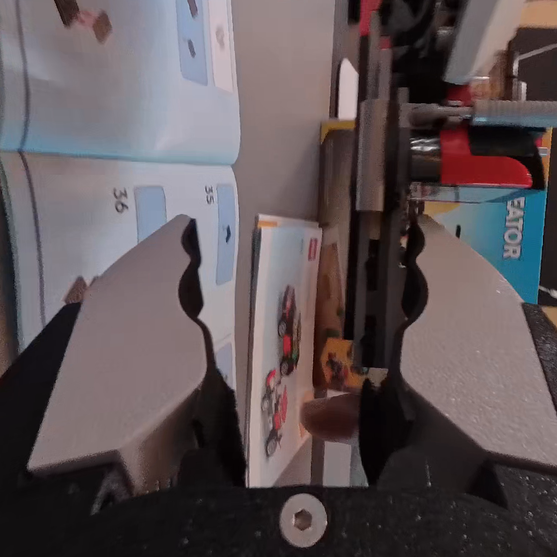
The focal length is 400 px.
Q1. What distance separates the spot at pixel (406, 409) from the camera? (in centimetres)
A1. 7.2

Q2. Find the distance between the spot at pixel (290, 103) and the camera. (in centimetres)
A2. 29.5

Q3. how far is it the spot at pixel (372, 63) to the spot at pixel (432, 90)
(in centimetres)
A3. 2.0

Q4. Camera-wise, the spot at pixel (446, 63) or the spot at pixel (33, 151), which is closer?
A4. spot at pixel (446, 63)

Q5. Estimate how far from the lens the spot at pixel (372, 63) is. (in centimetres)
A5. 11.6

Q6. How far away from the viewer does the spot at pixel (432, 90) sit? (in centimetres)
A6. 11.4

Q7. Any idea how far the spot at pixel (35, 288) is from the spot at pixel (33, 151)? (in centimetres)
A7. 4.2

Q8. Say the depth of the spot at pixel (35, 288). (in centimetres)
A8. 13.3

